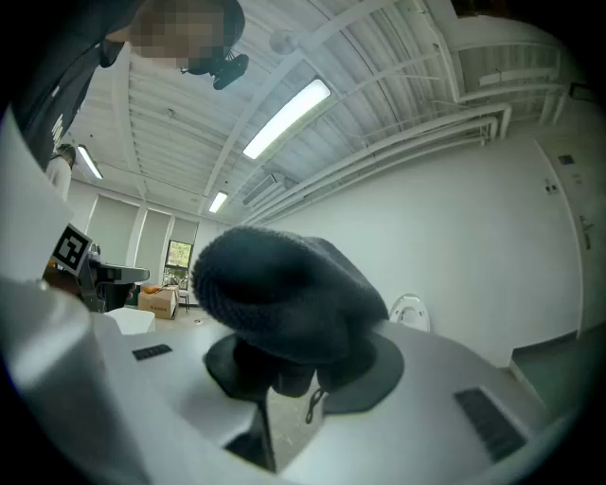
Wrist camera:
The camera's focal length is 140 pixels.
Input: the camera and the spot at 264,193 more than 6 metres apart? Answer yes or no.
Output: no
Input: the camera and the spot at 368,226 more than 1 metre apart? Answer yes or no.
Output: yes
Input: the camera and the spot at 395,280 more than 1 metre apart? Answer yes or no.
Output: yes
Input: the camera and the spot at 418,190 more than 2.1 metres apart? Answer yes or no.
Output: no
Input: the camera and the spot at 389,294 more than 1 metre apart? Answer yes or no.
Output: yes
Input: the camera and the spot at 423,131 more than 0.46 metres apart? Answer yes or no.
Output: yes
